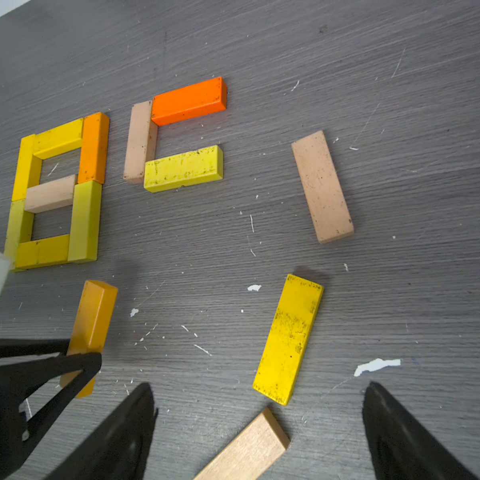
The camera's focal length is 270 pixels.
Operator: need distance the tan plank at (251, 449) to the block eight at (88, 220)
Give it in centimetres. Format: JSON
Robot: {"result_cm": 28.5}
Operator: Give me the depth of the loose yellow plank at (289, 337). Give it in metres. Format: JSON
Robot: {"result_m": 0.214}
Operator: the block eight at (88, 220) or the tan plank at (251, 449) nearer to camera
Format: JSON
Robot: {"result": "tan plank"}
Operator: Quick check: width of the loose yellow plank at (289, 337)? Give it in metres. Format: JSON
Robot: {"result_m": 0.031}
